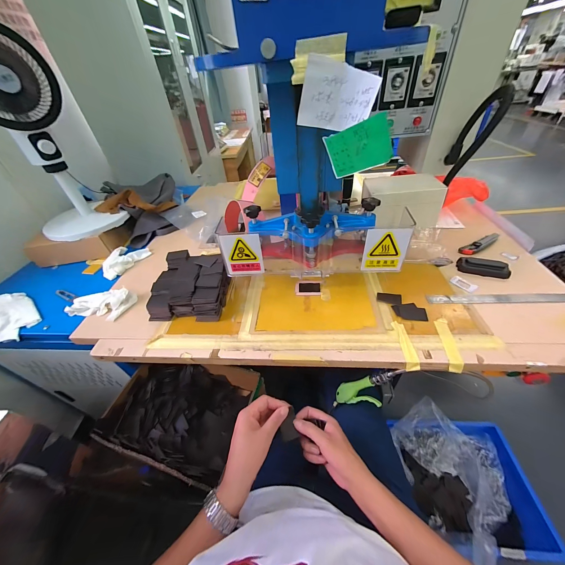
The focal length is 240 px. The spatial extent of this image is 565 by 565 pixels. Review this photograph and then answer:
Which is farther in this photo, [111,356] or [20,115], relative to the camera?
[20,115]

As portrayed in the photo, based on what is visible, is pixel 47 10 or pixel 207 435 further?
pixel 47 10

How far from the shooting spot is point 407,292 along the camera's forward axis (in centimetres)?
58.5

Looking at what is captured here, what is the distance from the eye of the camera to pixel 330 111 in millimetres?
329

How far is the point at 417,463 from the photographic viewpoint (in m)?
0.874

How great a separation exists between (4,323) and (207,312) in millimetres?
558

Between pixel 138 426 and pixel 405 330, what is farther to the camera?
pixel 138 426

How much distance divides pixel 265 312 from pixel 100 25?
1356 millimetres

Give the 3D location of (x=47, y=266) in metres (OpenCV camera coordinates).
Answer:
(-0.788, -0.053, 0.795)

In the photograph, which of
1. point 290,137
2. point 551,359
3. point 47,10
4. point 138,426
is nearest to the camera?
point 290,137

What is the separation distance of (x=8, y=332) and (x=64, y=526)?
1.564ft

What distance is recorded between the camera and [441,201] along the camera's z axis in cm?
52.3

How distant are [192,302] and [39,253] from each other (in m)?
0.631

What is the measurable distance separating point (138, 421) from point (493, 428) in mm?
1233

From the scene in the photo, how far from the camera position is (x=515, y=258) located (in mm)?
648

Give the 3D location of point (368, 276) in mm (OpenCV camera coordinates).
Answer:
(229, -16, 631)

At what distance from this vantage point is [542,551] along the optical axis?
0.708m

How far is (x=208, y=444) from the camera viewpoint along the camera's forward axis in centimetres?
62.2

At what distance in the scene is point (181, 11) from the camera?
1.376 metres

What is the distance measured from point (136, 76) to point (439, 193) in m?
1.380

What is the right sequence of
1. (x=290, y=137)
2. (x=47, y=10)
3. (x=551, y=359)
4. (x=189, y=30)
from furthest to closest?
(x=189, y=30), (x=47, y=10), (x=551, y=359), (x=290, y=137)

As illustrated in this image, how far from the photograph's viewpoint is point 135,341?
1.816ft

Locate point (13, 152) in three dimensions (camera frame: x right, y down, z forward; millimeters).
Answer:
(-1012, -489, 890)
